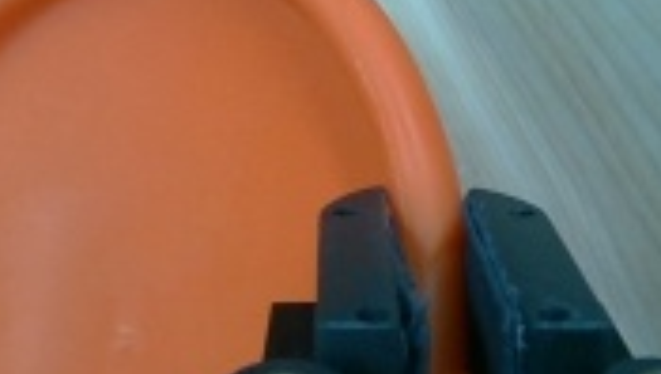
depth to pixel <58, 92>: 18.5 centimetres
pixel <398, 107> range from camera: 11.2 centimetres
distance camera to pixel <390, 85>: 11.5 centimetres
